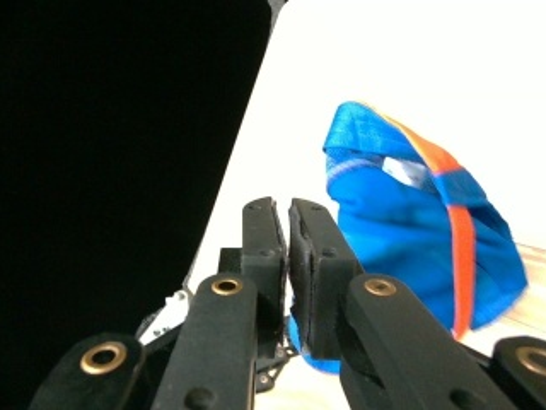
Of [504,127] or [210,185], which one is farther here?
[210,185]

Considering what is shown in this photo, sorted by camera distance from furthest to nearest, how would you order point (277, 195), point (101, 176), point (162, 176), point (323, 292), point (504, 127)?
1. point (162, 176)
2. point (101, 176)
3. point (277, 195)
4. point (504, 127)
5. point (323, 292)

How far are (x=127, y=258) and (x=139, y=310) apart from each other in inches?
8.00

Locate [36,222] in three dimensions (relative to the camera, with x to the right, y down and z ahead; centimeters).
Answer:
(-67.0, 5.1, 99.9)

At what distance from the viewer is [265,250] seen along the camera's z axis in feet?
0.278

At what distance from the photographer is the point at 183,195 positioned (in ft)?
4.125

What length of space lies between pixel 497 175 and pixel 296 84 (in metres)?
0.310

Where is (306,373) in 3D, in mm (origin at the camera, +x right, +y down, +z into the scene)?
(37, 190, 419)

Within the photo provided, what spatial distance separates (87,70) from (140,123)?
203 mm

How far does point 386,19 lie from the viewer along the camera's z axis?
45.8cm

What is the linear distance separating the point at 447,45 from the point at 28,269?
3.734ft

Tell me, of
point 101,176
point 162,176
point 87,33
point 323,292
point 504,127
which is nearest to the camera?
point 323,292

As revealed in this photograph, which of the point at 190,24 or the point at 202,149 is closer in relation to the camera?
the point at 190,24

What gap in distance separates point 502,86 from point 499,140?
52 millimetres

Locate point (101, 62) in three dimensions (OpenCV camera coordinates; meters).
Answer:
(-0.483, -0.401, 1.008)

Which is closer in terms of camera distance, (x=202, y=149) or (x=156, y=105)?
(x=156, y=105)

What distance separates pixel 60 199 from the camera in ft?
3.352

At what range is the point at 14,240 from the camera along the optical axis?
97.5 centimetres

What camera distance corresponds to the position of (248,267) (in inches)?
3.22

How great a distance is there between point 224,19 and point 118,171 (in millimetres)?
606

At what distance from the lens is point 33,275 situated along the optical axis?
3.373 ft

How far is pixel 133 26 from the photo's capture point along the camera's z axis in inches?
40.97

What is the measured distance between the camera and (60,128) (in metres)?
0.980
